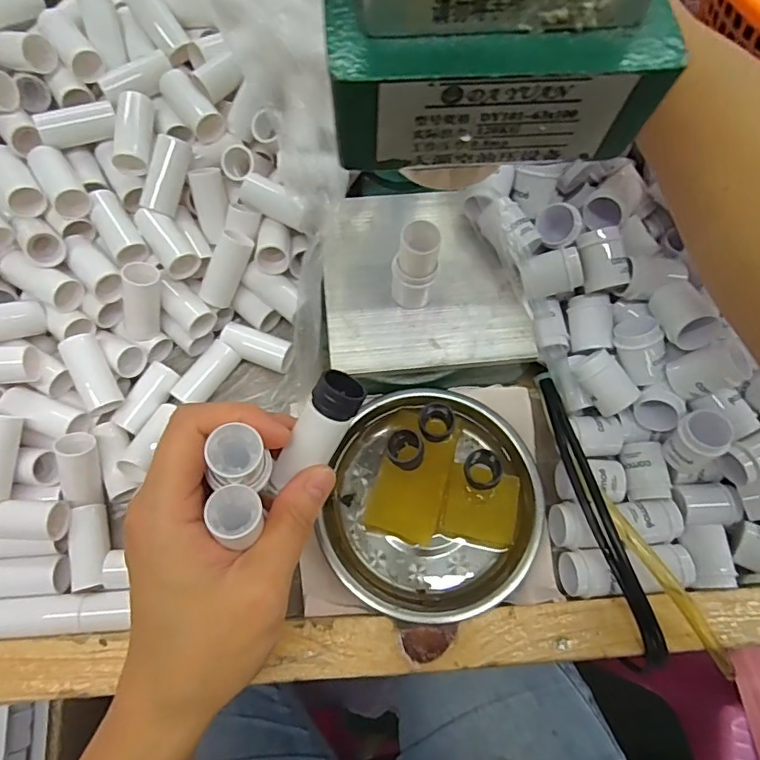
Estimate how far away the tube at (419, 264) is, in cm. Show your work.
Endpoints: (426, 220), (404, 308)
Real size ≈ 5.1 cm
Size in pixels = √((426 - 404)² + (308 - 220)²) = 91 px
Focal length ≈ 520 px
Distance = focal length · real size / size in pixels = 520 · 5.1 / 91 = 29.1 cm
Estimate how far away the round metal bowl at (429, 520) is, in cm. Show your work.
Endpoints: (429, 388), (429, 625)
Real size ≈ 14.0 cm
Size in pixels = 625 - 388 = 237 px
Distance = focal length · real size / size in pixels = 520 · 14.0 / 237 = 30.7 cm
